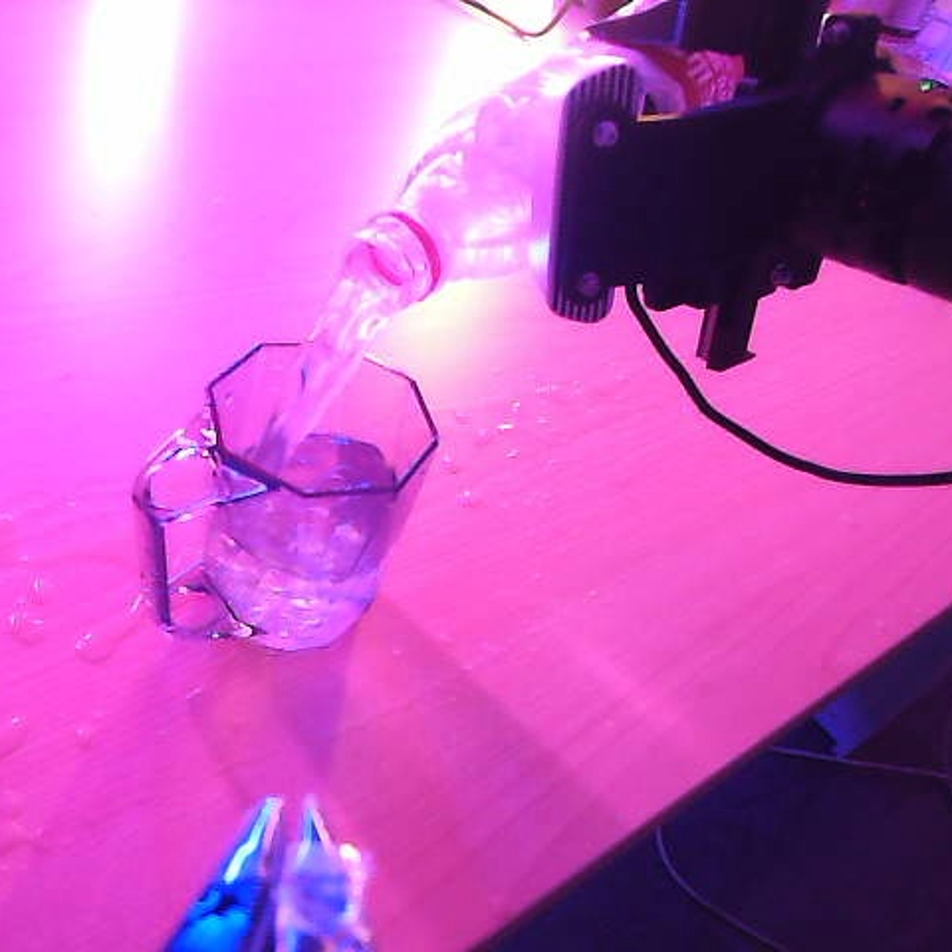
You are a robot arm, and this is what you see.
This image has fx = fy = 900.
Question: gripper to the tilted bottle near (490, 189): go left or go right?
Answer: Right

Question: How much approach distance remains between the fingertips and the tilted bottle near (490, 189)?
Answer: 24.3 centimeters

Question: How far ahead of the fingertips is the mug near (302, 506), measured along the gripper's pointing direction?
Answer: 19.2 centimeters

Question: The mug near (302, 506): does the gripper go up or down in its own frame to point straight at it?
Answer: Down

